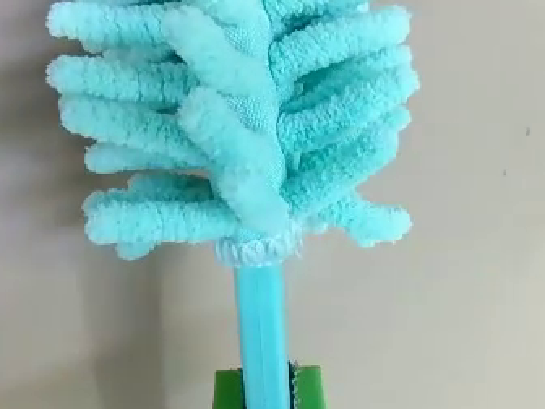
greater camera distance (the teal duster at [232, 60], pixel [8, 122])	Pixel [8, 122].
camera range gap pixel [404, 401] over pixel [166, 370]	55 mm.
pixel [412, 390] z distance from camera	245 mm.
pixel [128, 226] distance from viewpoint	95 mm.
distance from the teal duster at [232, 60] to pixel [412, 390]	198 mm.
